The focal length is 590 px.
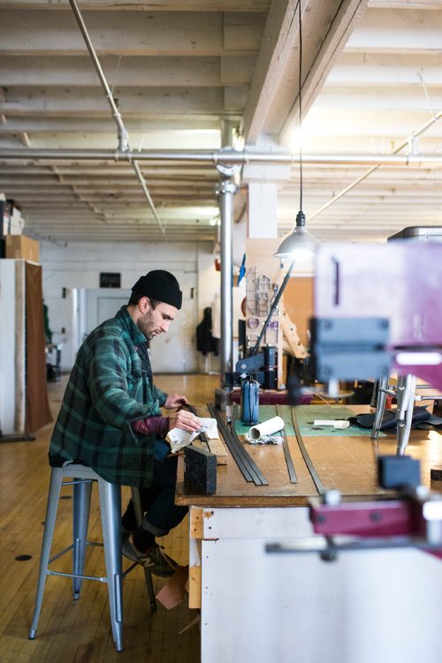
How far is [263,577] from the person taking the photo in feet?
6.05

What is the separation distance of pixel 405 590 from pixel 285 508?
47 cm

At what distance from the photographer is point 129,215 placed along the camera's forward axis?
9.98m

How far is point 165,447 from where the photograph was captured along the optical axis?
8.90ft

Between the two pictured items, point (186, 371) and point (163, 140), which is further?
point (186, 371)

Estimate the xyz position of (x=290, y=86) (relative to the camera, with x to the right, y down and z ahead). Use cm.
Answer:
(50, -178, 427)

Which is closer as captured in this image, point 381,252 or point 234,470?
point 381,252

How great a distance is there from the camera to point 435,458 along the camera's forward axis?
2.29m

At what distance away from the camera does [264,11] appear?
11.3 feet

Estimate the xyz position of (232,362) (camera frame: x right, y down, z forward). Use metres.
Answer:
(0.10, 0.29, 5.55)

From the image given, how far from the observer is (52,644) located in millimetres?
2471

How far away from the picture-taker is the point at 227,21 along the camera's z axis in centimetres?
367

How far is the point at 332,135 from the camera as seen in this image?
5625 millimetres

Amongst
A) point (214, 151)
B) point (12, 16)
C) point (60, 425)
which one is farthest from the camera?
point (214, 151)

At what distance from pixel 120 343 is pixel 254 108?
8.62ft

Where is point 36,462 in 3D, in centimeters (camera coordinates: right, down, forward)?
(-170, 121, 541)

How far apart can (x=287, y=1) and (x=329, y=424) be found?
2033 millimetres

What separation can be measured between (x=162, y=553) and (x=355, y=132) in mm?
4360

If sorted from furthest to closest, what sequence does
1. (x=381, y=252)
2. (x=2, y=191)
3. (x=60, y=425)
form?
(x=2, y=191) > (x=60, y=425) > (x=381, y=252)

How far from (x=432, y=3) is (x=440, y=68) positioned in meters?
1.34

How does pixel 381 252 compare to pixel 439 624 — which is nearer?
pixel 381 252

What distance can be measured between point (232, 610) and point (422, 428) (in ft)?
4.81

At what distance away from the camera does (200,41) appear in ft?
12.3
